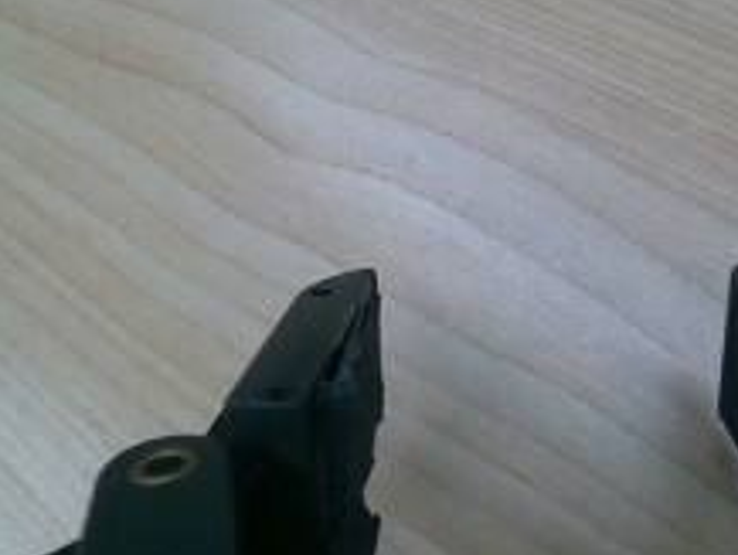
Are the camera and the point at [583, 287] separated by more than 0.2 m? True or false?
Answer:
false
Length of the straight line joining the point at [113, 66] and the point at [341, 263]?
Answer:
My estimate is 0.071 m.
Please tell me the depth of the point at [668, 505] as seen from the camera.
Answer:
0.102 m from the camera.
